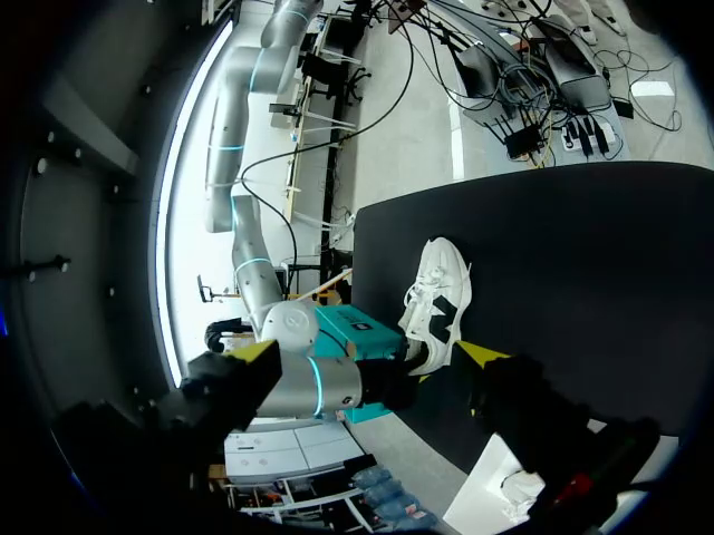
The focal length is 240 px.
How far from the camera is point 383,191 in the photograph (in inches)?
87.98

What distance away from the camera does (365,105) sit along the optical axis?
2.58 m

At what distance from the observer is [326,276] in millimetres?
3346

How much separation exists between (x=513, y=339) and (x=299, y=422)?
3.55 m

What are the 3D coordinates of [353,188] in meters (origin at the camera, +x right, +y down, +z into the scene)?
(-0.117, -0.921, 2.858)

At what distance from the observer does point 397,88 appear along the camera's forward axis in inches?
76.44

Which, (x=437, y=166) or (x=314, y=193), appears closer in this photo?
(x=437, y=166)

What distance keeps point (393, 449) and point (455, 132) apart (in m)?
2.96

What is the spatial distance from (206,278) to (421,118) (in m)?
3.14

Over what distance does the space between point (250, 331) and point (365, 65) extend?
4.03m

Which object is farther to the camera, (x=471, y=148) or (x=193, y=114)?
(x=193, y=114)

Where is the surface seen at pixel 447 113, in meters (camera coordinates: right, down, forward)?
(0.630, -1.099, 1.396)

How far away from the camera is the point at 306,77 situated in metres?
2.76

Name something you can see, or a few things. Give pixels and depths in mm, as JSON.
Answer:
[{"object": "shoe", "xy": [437, 307], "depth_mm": 424}]

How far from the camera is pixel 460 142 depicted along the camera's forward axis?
1.33 m

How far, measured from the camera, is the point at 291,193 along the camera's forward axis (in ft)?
8.96

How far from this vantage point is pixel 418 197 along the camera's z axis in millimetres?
606
